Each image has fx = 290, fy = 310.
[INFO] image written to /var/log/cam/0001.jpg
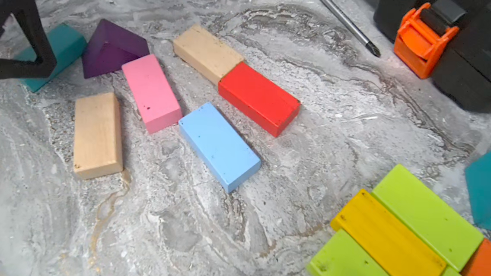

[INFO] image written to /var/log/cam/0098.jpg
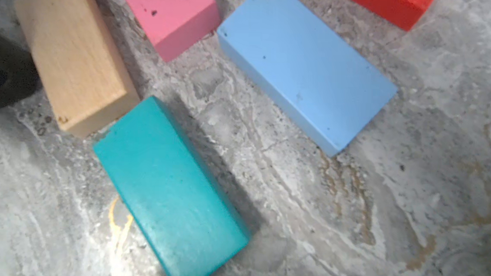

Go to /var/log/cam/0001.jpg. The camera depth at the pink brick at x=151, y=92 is 0.223 m.
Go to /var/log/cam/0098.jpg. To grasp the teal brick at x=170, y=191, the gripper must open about 0.029 m.
